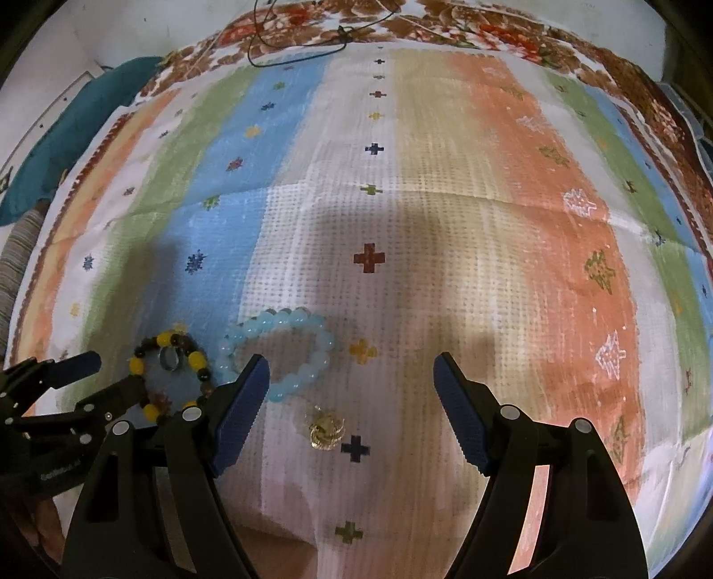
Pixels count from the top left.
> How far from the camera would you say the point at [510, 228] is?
It's about 174 mm away.
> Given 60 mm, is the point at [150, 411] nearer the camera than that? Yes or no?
no
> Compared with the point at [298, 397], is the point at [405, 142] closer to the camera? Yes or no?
no
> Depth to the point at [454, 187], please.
I'd say 192 mm.
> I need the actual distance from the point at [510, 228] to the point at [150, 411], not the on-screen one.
About 293 mm.
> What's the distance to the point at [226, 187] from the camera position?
223 mm or so.
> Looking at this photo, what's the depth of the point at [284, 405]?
Its depth is about 145 mm.
